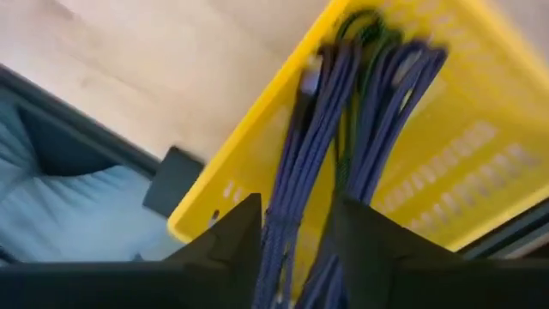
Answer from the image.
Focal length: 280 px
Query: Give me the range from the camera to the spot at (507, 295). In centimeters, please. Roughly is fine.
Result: 4 centimeters
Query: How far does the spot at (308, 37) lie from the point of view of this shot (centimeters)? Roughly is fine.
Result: 9 centimeters
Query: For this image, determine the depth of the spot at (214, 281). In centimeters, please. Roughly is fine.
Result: 4 centimeters
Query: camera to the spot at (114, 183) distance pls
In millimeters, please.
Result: 524 millimeters
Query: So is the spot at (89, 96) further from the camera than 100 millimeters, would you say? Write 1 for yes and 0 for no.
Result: 1
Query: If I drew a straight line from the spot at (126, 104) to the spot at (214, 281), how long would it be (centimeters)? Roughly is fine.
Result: 17 centimeters
